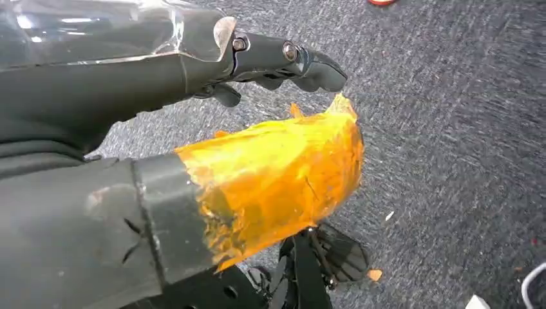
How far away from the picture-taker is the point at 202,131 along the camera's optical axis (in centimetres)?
80.2

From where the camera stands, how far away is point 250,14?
770 mm

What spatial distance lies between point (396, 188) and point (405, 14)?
383 millimetres

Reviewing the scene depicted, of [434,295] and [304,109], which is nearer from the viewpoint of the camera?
[434,295]

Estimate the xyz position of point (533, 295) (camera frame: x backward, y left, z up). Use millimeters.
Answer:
(-456, -428, -228)

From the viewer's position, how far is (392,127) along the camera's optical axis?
0.584 metres

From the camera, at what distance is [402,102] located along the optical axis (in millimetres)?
584

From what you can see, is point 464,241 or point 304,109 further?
point 304,109

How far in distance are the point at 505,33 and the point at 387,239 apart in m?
0.456

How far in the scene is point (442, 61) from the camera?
0.565m

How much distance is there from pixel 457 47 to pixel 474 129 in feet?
0.566

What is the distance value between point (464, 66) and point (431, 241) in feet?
1.145

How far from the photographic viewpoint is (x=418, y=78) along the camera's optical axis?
0.578 m

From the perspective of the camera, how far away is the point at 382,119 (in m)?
0.595

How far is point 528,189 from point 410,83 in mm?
281

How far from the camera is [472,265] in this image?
19.43 inches

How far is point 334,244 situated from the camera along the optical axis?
1.927ft

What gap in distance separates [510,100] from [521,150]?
0.311ft

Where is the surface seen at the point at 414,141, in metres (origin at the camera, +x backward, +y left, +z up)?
(-0.563, -0.288, 0.030)

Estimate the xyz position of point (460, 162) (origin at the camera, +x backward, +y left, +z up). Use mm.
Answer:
(-525, -356, -12)
